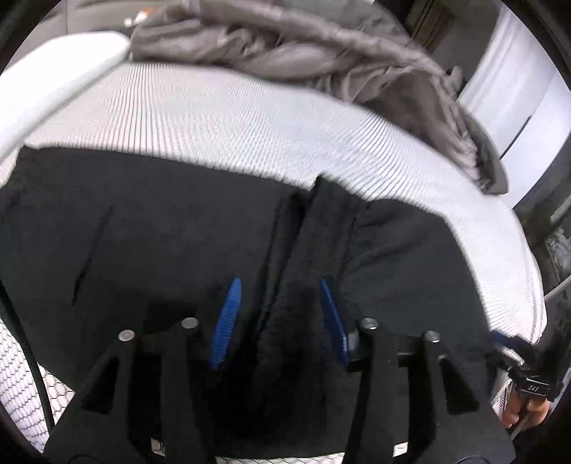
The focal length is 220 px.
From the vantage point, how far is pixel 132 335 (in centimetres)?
6.6

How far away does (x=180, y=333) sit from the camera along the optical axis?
0.237 ft

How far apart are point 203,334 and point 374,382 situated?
0.209 ft

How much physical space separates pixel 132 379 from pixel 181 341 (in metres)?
0.025

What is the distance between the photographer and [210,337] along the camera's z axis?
0.244 ft

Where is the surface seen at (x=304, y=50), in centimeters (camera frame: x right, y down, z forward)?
(5.3, -43.6, 39.7)

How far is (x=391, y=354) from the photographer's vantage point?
61mm

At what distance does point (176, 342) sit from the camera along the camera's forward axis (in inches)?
2.66

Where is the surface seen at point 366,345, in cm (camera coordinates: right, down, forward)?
(3.1, 4.2, 7.1)

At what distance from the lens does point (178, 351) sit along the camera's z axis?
6.3 cm

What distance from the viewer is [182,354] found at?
6.3 centimetres

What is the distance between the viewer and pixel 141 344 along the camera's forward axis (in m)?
0.064

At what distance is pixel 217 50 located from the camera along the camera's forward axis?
1.232 ft

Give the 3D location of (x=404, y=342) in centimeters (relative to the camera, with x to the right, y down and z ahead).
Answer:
(4.8, 4.3, 6.9)

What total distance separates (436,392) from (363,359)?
0.100 feet
